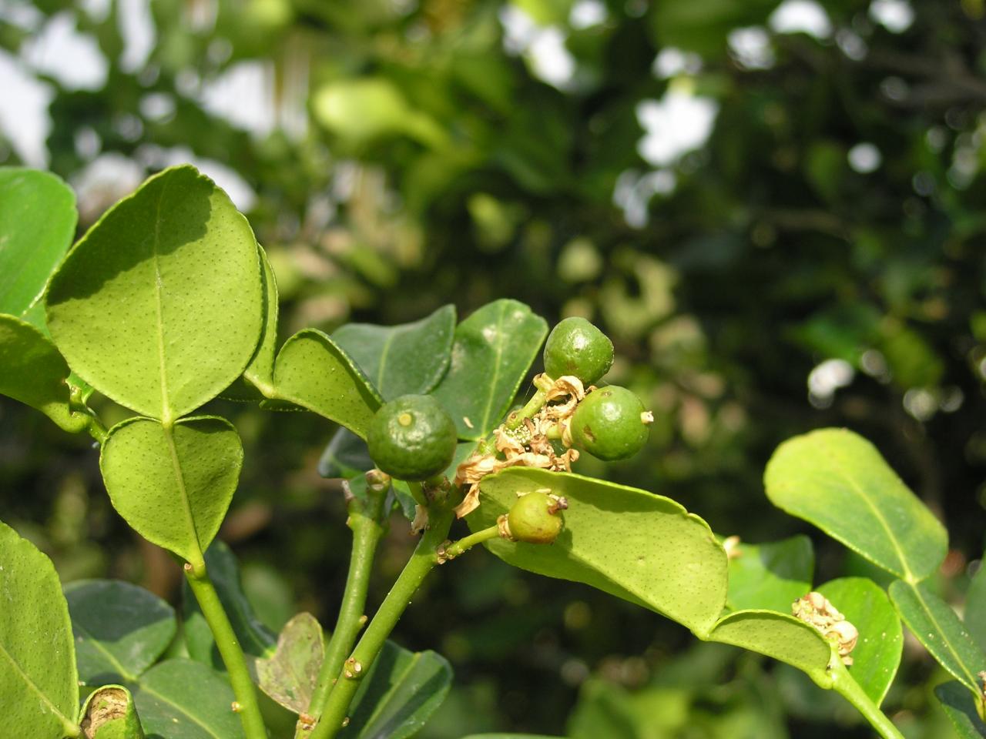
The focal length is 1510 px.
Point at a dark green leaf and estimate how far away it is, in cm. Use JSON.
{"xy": [489, 365], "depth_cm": 24.8}
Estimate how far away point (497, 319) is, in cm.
25.4
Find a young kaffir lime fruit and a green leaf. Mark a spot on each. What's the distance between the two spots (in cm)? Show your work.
Young kaffir lime fruit: pixel (412, 437), depth ~ 20.0 cm
Green leaf: pixel (616, 544), depth ~ 20.5 cm
Gap across the image ~ 3.1 cm
Depth gap = 20.5 - 20.0 = 0.5 cm
Distance = sqrt(gap across the image**2 + depth gap**2) = sqrt(3.1**2 + 0.5**2) = 3.1 cm
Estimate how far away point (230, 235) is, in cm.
20.8
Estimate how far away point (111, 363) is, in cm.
21.0
